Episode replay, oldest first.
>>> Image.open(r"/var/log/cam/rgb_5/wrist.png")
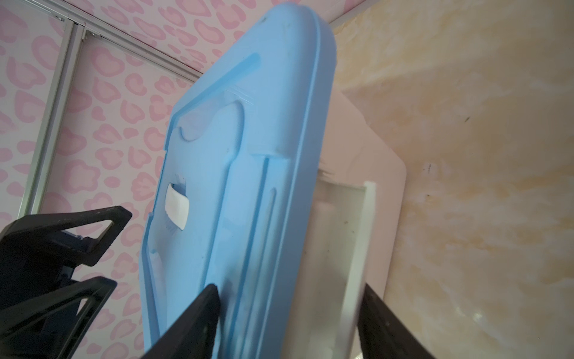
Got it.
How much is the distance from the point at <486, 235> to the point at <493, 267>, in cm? 2
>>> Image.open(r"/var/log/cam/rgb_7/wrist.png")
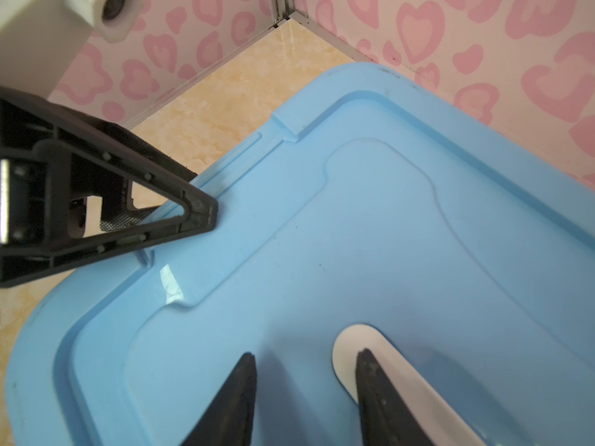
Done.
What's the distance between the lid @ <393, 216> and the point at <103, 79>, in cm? 52
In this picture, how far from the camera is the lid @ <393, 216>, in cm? 12
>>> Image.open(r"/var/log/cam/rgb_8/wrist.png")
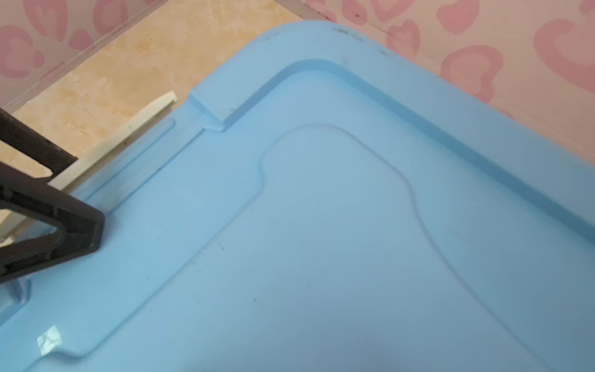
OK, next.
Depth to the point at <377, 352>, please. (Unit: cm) 10
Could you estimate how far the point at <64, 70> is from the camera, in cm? 46
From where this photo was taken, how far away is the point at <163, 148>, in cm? 13
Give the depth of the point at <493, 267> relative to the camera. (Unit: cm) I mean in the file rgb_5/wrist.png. 15
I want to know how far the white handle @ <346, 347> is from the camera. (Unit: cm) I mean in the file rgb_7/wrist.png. 10
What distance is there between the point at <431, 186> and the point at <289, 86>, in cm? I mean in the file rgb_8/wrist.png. 7
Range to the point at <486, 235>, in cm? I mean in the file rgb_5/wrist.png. 15
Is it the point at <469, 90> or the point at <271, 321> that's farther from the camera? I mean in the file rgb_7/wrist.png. point at <469, 90>
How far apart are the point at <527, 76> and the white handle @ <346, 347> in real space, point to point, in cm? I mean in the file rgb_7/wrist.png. 36
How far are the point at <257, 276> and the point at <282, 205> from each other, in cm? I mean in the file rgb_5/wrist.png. 3
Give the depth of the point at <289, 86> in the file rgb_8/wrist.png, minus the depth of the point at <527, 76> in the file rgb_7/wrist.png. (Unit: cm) -13
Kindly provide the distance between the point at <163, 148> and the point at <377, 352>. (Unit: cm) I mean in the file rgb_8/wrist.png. 10
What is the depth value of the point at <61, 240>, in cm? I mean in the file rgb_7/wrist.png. 10
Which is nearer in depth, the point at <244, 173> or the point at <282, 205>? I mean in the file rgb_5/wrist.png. point at <282, 205>
